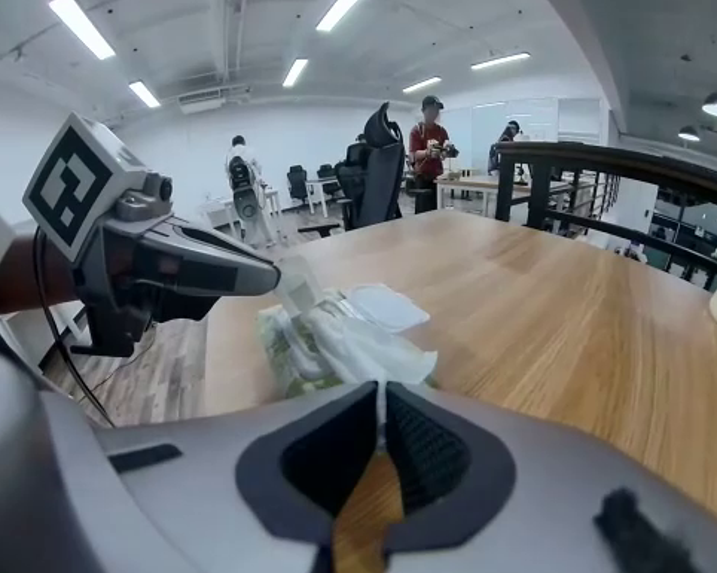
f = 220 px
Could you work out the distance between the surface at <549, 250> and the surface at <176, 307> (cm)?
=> 64.7 cm
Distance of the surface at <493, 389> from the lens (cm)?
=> 18.2 cm
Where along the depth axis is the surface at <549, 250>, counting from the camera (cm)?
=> 40.6 cm
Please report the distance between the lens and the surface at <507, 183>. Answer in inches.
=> 28.7 in
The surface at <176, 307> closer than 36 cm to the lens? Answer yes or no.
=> yes
